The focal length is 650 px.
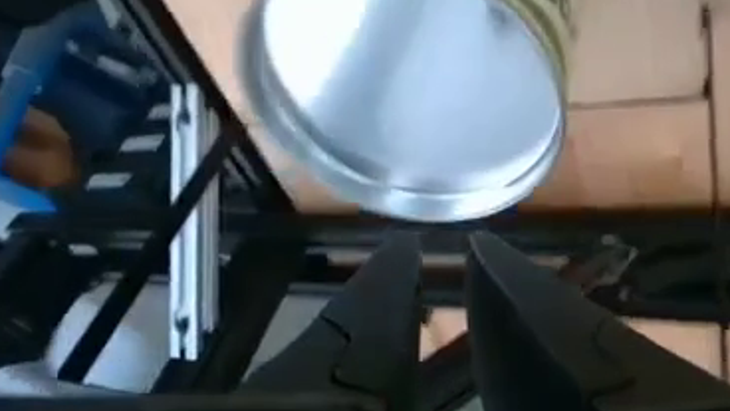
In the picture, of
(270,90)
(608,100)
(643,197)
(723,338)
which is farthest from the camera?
(723,338)

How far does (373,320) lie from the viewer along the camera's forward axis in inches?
2.79

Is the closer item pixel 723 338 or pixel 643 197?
pixel 643 197

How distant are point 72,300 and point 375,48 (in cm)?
50.1

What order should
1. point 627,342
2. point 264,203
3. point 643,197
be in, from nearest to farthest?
point 627,342 < point 643,197 < point 264,203

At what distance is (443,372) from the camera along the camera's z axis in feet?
0.98

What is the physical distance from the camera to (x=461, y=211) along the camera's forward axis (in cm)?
14.1

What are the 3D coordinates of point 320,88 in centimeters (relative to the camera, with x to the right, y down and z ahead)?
(-0.9, -2.4, 13.2)

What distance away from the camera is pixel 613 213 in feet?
1.04

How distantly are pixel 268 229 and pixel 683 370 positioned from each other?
0.36 m

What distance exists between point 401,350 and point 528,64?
0.210 ft

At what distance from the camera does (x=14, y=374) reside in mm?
502

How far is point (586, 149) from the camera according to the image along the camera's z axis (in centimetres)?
29.9

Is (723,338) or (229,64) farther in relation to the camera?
(723,338)

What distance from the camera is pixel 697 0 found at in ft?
0.62

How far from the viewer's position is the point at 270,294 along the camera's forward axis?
0.40 m

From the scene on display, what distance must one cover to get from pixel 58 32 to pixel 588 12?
0.80 m

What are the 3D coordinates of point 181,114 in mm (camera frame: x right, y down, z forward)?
(-105, -53, 369)

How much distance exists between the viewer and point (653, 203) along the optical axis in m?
0.31

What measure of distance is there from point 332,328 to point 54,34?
88.1 cm

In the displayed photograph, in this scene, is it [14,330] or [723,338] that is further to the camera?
[14,330]

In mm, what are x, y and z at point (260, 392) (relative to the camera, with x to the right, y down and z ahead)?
(-9, 15, 55)

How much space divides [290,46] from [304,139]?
2.3cm
